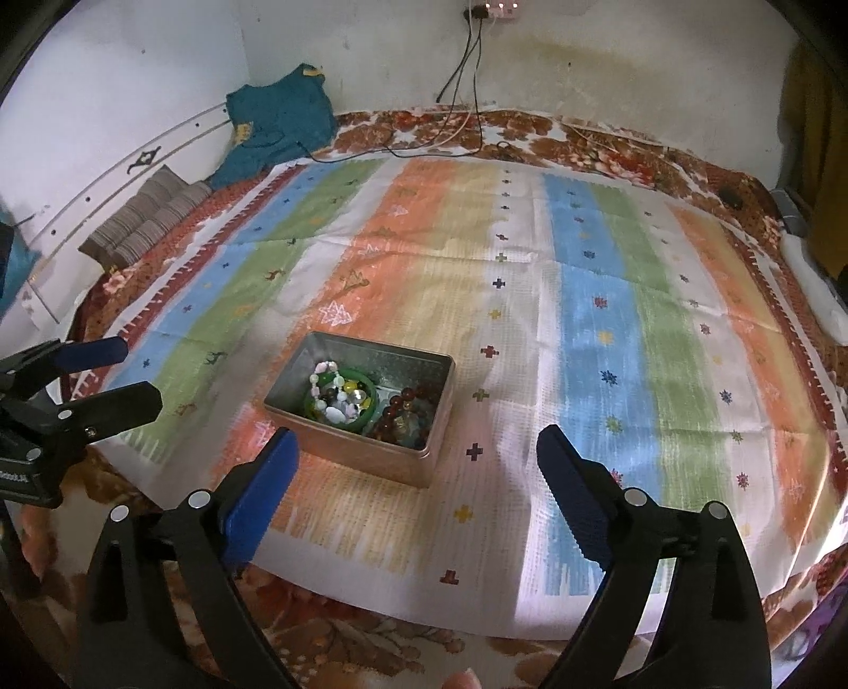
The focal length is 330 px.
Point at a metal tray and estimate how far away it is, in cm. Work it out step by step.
Position in the image: (392, 367)
Opposite edges: (341, 463), (375, 341)
Apparent span = √((375 − 341)² + (463 − 341)²) = 127 px
True span ≈ 10.9 cm
Depth = focal length × true span ÷ apparent span = 330 × 10.9 ÷ 127 = 28.3 cm
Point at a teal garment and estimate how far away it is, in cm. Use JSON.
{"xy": [290, 111], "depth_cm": 83.8}
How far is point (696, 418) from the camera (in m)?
0.266
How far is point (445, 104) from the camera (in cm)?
88.4
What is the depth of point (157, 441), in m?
0.268
